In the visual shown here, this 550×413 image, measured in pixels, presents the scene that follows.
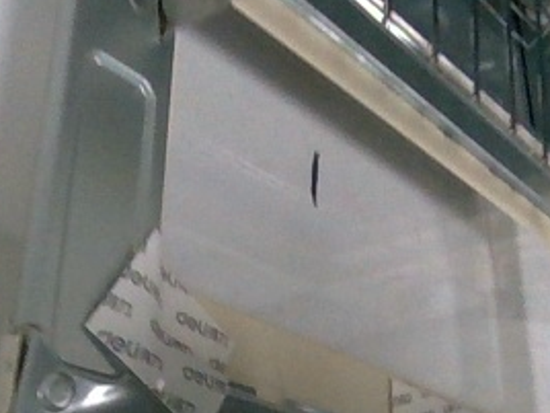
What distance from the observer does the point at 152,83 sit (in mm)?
183

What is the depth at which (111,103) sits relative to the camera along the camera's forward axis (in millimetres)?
172

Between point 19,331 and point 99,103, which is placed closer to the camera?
point 19,331

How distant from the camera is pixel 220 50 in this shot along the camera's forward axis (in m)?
0.28

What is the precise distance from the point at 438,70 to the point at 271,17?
0.197 feet

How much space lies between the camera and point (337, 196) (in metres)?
0.31

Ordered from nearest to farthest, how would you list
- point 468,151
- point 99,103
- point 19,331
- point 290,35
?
1. point 19,331
2. point 99,103
3. point 290,35
4. point 468,151

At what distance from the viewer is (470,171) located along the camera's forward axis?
0.34m

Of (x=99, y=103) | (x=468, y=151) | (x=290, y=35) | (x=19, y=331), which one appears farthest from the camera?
(x=468, y=151)

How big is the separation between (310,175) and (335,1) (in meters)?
0.07

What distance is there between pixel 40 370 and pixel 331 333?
5.98 inches

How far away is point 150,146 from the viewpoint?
6.96 inches

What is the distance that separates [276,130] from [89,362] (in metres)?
0.16

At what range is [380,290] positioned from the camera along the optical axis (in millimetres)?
308

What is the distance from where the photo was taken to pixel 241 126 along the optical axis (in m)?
0.28

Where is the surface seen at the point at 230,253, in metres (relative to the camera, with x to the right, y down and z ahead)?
(-0.014, 0.015, 0.250)

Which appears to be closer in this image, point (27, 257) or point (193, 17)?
point (27, 257)

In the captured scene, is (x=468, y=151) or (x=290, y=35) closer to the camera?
(x=290, y=35)

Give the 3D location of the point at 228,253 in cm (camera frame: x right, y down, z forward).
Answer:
(-1.4, 1.5, 25.0)

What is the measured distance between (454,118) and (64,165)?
0.607 feet

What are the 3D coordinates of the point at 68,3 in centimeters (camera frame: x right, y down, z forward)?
(-4.3, -4.2, 17.6)

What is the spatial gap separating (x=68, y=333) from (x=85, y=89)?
0.05m

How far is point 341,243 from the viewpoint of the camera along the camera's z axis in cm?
29.9
